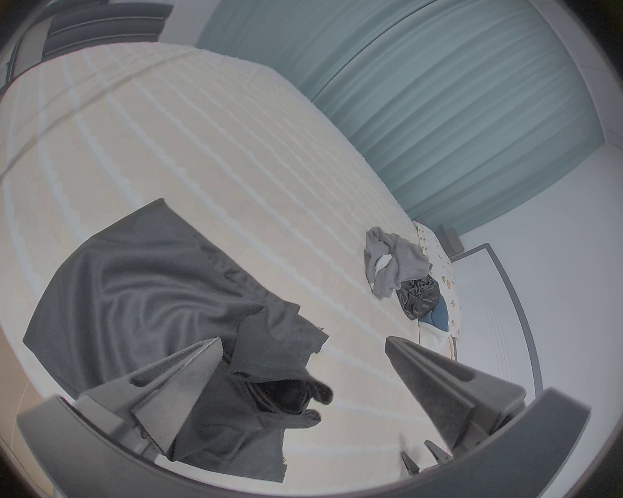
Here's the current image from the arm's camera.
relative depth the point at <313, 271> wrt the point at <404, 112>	-71 centimetres
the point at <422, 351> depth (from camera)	7 centimetres
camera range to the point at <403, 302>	50 centimetres
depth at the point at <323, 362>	24 centimetres
